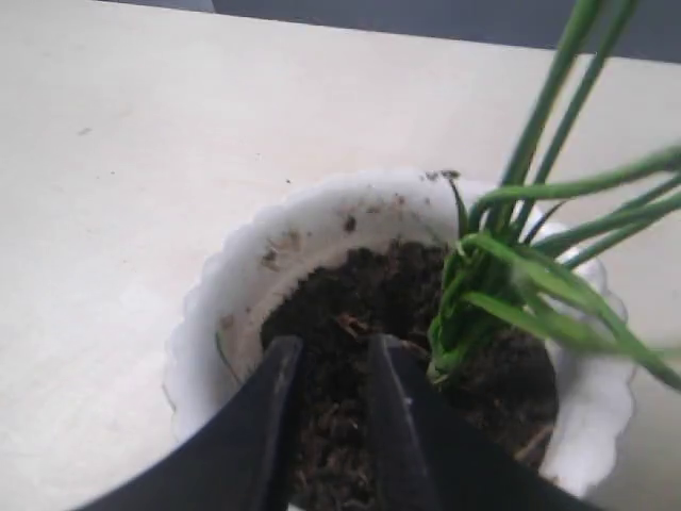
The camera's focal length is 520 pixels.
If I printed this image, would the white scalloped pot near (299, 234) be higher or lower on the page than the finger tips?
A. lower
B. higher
B. higher
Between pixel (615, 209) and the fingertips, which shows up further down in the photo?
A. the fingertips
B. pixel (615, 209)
A. the fingertips
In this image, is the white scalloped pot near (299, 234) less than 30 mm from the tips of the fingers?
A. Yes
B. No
B. No
